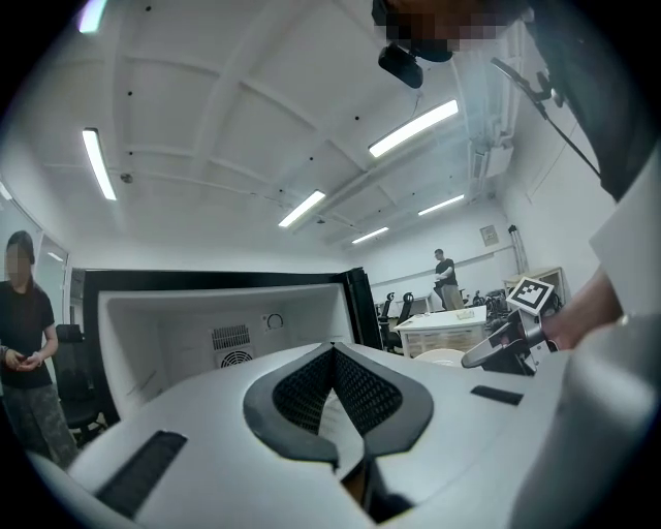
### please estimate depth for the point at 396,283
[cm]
Around 521.9 cm

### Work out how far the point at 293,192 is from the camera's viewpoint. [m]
Around 3.338 m

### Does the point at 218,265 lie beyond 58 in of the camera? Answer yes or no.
Yes

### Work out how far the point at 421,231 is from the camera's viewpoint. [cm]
Around 460.4 cm

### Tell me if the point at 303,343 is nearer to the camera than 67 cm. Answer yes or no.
Yes

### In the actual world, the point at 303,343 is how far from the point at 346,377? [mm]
Around 362 mm

